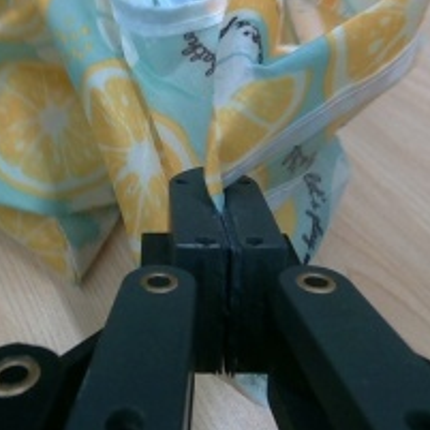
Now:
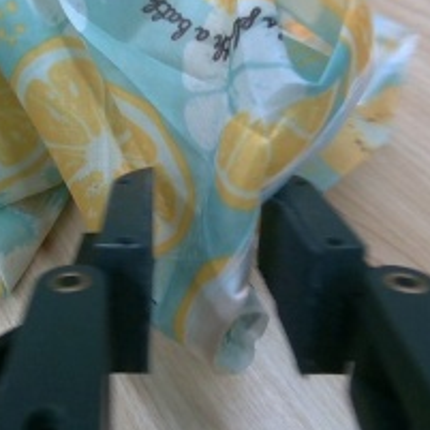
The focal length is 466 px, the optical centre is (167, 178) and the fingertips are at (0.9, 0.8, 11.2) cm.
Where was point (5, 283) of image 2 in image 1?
[77, 273]
